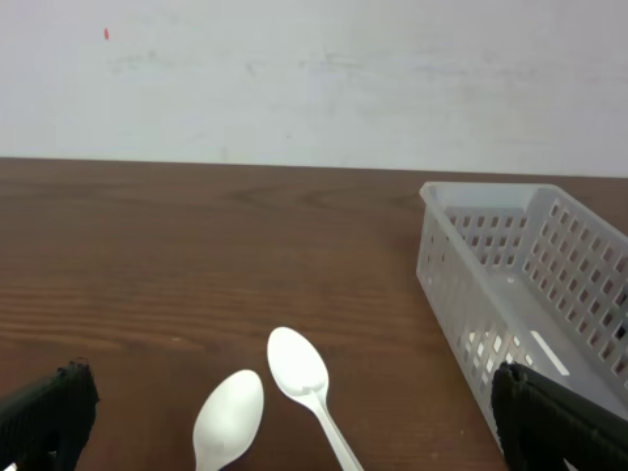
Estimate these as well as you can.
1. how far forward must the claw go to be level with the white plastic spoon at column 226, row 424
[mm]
107 mm.
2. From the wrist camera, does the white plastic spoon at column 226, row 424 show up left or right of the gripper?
Left.
